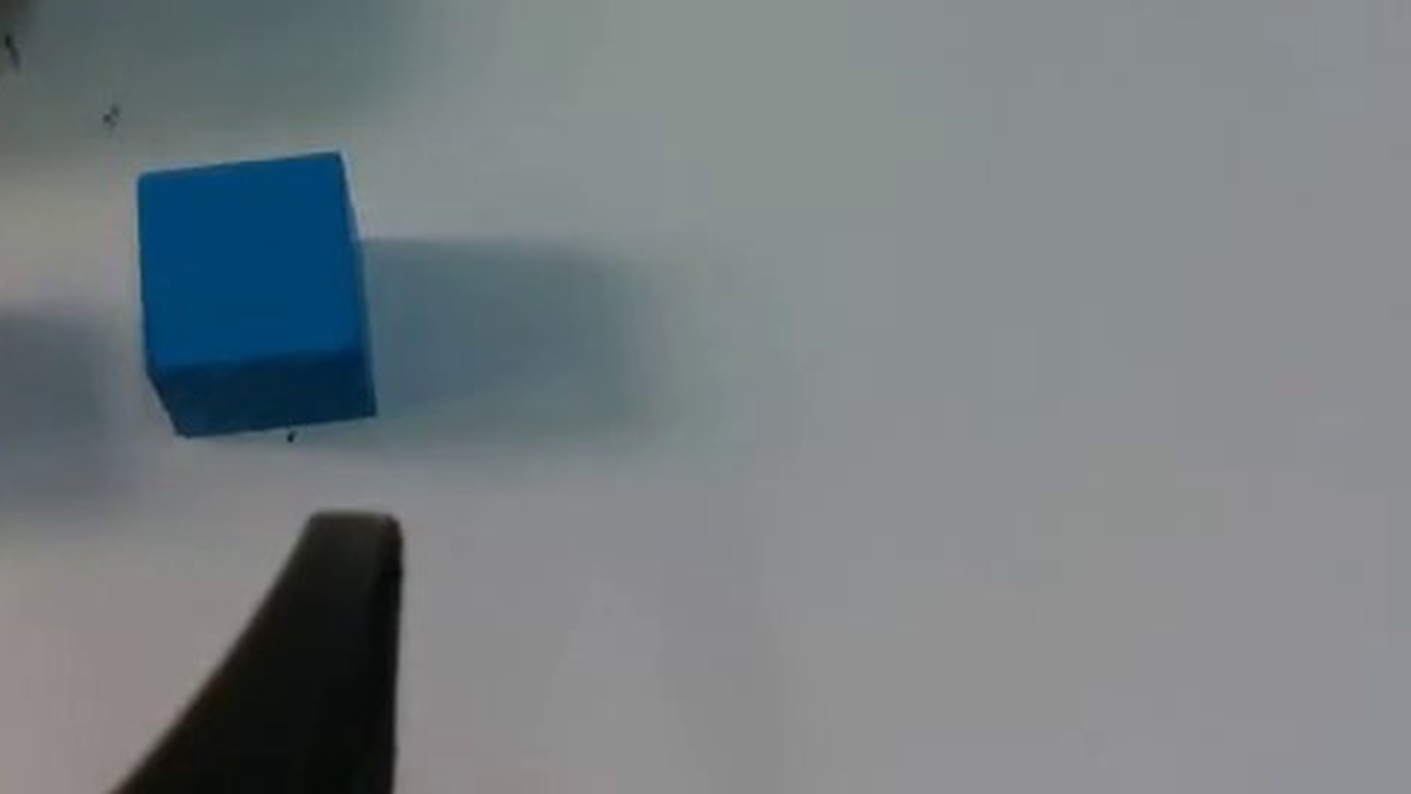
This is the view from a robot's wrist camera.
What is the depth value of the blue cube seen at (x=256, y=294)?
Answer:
40.7 centimeters
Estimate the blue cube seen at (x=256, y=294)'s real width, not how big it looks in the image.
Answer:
5.0 centimeters
